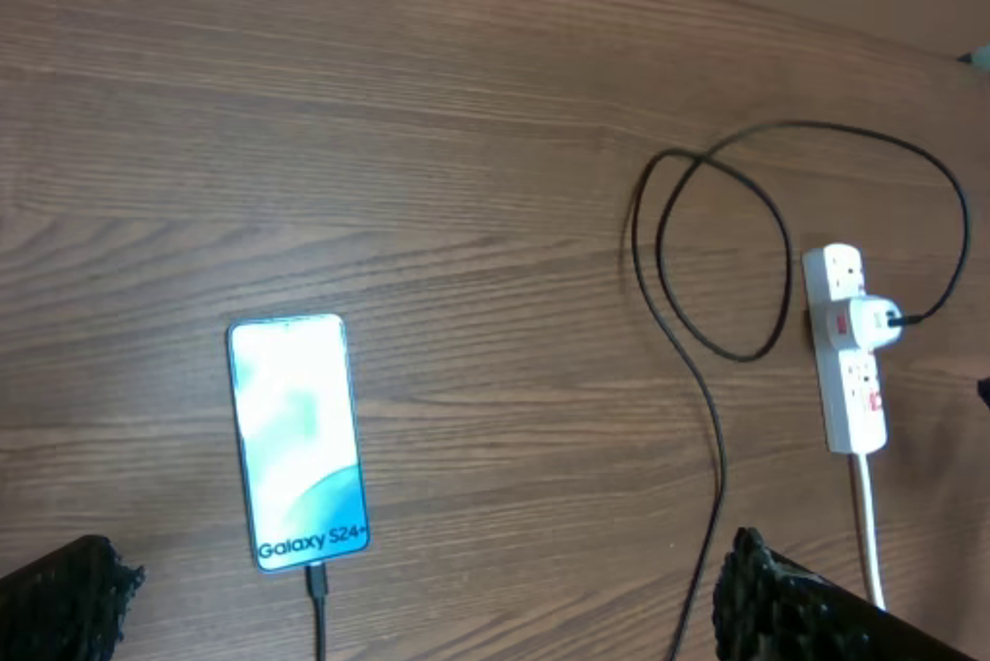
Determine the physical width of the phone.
2.9 in.

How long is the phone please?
6.2 in.

